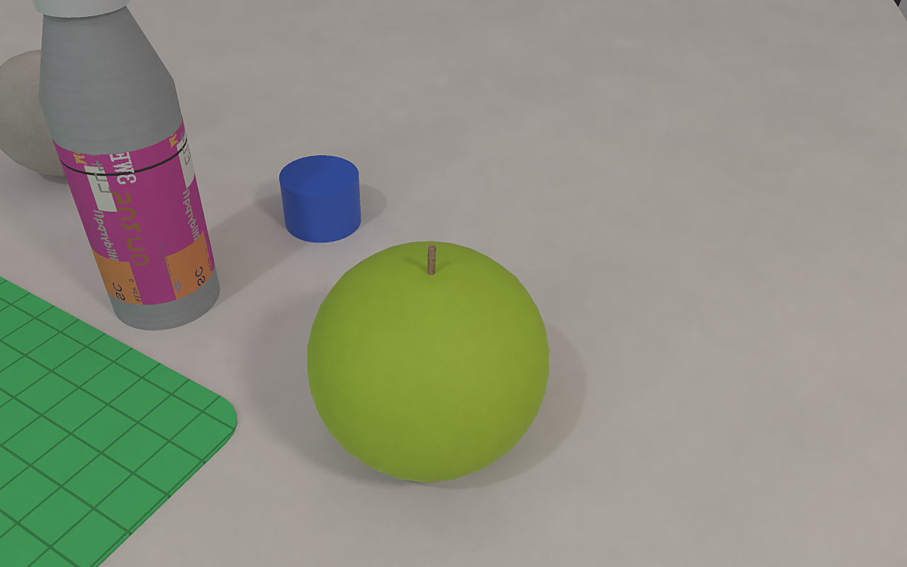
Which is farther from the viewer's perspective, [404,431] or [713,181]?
[713,181]

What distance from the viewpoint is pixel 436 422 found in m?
0.209

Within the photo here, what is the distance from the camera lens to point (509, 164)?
1.409 ft

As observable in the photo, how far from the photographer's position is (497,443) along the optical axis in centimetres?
22.2

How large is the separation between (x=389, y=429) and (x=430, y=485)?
0.052 metres

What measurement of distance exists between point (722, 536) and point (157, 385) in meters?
0.219

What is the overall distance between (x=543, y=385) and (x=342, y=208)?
164 millimetres

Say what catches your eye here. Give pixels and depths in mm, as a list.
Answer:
- cylinder [321, 198]: 344 mm

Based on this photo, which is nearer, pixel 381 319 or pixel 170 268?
pixel 381 319

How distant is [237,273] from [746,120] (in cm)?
35.9

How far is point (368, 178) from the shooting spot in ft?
1.346

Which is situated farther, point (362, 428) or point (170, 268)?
point (170, 268)

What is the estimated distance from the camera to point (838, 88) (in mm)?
538

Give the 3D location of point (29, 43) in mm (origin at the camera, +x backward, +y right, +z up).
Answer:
(-541, -325, 184)

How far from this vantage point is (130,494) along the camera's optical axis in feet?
0.799

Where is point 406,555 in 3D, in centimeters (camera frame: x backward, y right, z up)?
(-23.2, -1.5, -8.9)

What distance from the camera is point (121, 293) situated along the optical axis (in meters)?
0.296

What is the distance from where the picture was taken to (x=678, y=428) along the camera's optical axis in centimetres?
27.7
